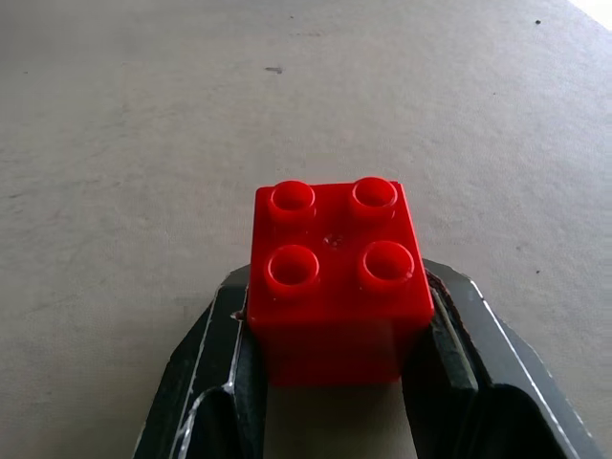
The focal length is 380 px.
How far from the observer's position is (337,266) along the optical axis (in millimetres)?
68

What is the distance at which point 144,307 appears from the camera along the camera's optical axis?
0.10 metres

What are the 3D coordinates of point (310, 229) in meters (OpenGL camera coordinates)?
(0.002, 0.000, -0.074)

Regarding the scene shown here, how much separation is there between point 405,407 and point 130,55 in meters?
0.19

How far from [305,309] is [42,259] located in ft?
0.30

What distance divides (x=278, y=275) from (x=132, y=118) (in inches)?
4.79

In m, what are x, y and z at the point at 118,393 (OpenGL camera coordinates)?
(-0.042, -0.038, -0.087)

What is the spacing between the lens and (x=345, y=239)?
72mm

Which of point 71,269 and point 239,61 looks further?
point 239,61

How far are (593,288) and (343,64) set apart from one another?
0.13 metres

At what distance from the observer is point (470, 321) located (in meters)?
0.06

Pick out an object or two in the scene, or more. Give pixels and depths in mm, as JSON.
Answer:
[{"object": "red cube", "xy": [336, 283], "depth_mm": 66}]

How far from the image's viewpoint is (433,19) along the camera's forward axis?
0.20m

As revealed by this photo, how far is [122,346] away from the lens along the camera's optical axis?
0.10 meters

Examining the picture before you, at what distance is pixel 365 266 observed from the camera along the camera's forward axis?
6.4 cm

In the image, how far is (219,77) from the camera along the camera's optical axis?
17.0 cm

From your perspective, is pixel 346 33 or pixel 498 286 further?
pixel 346 33

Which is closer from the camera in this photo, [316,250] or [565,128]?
[316,250]
